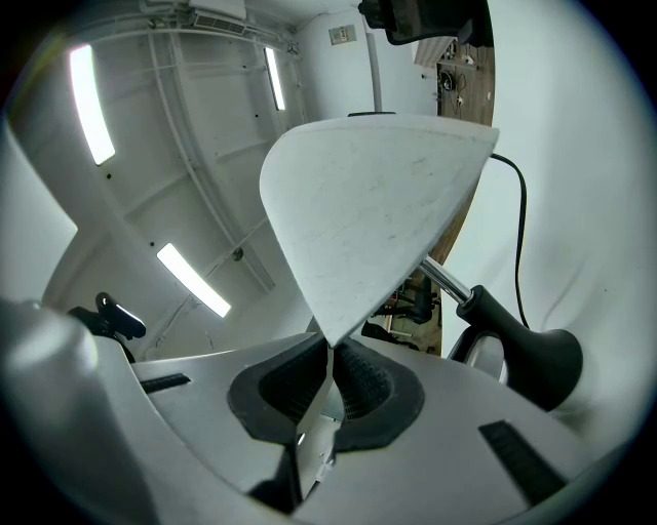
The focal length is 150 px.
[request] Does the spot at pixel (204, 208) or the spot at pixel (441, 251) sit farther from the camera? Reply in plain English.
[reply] That would be the spot at pixel (441, 251).
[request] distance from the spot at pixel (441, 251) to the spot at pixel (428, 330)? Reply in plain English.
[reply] Straight line: 142 cm.
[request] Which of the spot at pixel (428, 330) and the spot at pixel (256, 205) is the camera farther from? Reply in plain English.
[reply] The more distant is the spot at pixel (256, 205).
